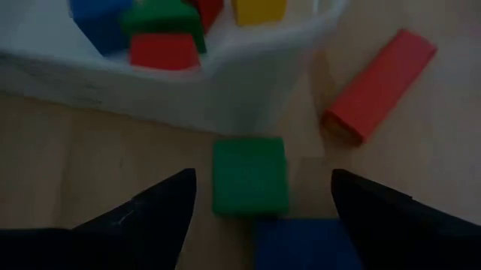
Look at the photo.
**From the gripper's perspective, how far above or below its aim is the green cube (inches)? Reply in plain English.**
0.2 inches up relative to the gripper axis.

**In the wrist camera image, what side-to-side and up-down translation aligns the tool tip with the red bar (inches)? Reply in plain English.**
Just 2.6 inches right and 1.4 inches up.

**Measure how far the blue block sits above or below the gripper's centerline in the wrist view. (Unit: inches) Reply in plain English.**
Jog 0.9 inches down.

